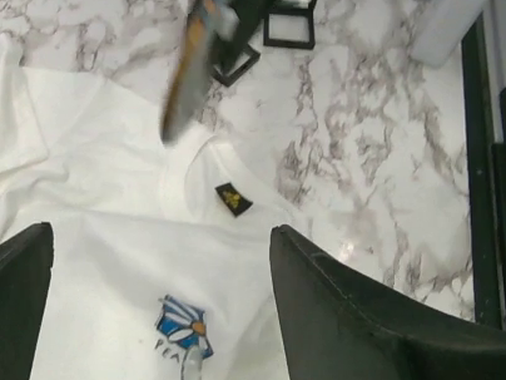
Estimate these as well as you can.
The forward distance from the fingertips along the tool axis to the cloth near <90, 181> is 26.8 centimeters.
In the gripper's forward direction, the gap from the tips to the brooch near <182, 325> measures 10.7 centimeters.
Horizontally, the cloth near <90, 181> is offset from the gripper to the left.
